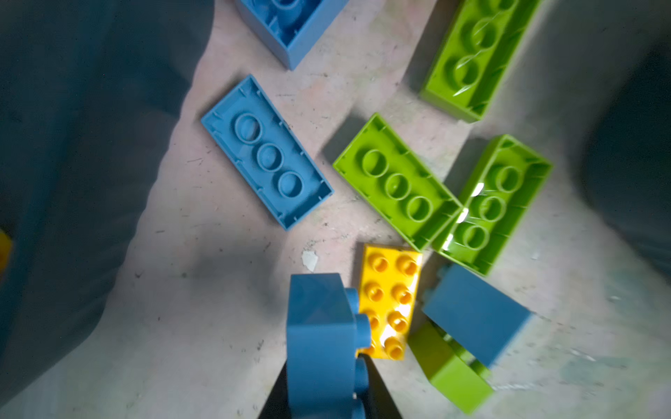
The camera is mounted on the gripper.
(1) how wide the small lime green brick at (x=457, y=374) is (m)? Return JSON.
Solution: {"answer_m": 0.024}
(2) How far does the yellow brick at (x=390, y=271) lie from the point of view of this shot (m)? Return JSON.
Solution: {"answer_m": 0.130}
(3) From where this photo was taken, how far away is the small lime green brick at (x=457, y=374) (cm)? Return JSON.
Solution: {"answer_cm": 12.1}
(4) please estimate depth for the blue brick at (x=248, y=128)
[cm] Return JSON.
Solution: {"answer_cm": 11.6}
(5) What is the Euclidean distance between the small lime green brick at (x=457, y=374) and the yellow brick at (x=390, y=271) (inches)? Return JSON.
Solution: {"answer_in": 2.3}
